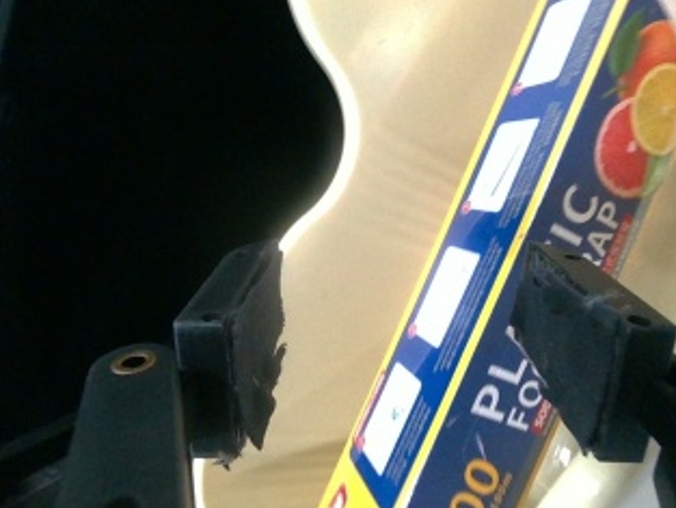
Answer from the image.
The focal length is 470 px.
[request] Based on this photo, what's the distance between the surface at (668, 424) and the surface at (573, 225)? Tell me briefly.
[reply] Roughly 52 mm.
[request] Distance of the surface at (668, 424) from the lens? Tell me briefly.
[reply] That's 62 mm.
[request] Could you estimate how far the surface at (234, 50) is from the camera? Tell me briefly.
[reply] Maybe 807 mm.
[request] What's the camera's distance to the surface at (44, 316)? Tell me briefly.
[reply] Depth: 813 mm.
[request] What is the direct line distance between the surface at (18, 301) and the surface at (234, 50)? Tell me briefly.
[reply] Estimated: 552 mm.
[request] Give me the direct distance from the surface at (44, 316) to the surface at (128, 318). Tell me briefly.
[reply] They're about 131 mm apart.
